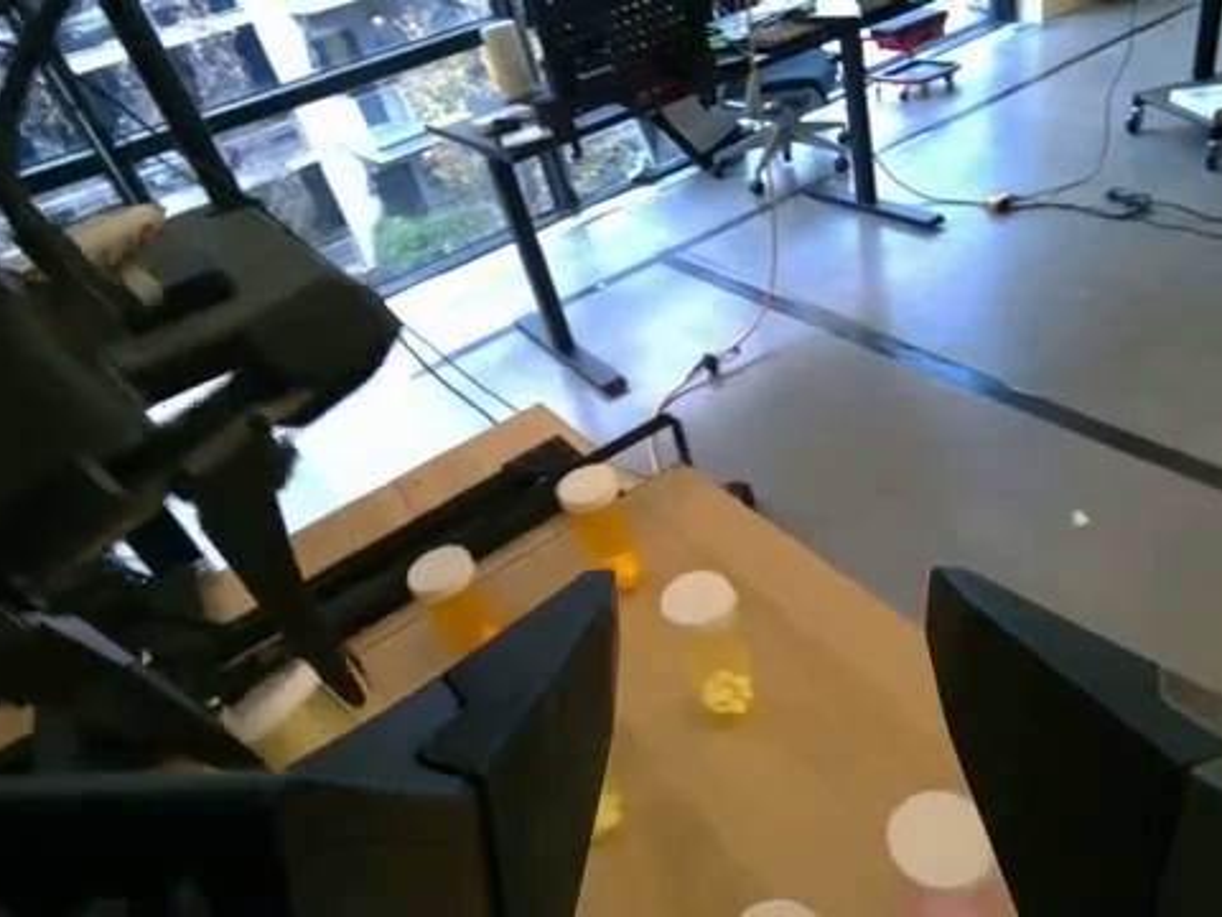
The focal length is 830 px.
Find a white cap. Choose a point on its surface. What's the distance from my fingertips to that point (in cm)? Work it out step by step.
Where the fingertips would meet: pixel (788, 599), depth ≈ 10.9 cm
White cap: pixel (701, 597), depth ≈ 29.6 cm
Ahead = object depth - fingertip depth = 29.6 - 10.9 = 18.7 cm
Right of the fingertips ≈ -1.3 cm
Down from the fingertips ≈ 3.1 cm
Total distance = sqrt(ahead^2 + right^2 + down^2) = sqrt(18.7^2 + (-1.3)^2 + 3.1^2) = 19.0 cm
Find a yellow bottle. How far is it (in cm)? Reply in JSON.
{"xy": [586, 487], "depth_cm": 36.6}
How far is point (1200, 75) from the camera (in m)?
3.40
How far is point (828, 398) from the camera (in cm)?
227.7
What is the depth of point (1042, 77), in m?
4.08
